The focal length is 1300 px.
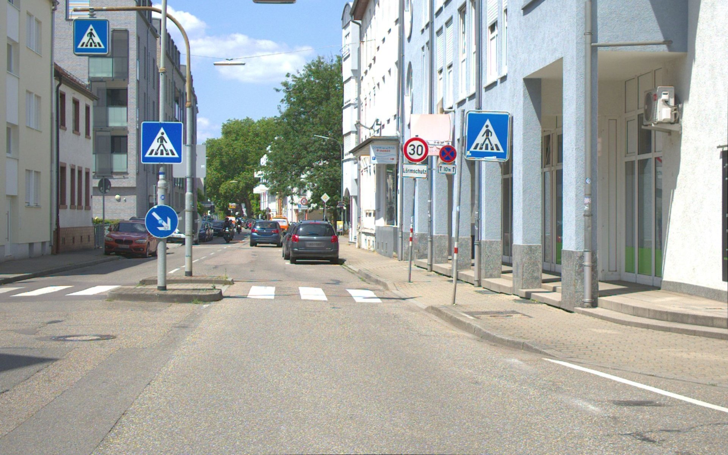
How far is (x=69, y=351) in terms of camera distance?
14770mm

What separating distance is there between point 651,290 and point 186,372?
1109 cm

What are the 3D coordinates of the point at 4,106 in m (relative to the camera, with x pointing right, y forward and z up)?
(-11.15, 40.59, 3.61)

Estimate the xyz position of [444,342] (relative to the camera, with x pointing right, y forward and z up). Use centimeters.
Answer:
(106, 1663, -153)

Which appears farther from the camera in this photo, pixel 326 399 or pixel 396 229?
pixel 396 229

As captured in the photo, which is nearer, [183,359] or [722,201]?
[183,359]

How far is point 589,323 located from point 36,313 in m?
8.86

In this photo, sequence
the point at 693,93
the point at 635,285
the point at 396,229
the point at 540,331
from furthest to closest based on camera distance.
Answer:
the point at 396,229 → the point at 635,285 → the point at 693,93 → the point at 540,331

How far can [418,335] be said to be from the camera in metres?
17.5

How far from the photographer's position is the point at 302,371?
43.0 feet

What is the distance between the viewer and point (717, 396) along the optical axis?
1177 centimetres

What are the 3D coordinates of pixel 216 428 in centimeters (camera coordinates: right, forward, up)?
(-107, 953, -150)

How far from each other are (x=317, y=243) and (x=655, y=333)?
92.5ft

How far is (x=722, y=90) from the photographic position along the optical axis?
60.9 feet

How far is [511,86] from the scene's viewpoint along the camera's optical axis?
1016 inches

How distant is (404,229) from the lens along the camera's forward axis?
4596 cm

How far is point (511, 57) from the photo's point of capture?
25.8 meters

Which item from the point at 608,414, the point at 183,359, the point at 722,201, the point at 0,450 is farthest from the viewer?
the point at 722,201

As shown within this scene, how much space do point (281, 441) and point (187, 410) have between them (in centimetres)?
160

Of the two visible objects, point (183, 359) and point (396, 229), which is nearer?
point (183, 359)

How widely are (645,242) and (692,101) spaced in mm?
4475

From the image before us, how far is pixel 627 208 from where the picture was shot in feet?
78.3

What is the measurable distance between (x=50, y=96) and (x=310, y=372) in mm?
36528
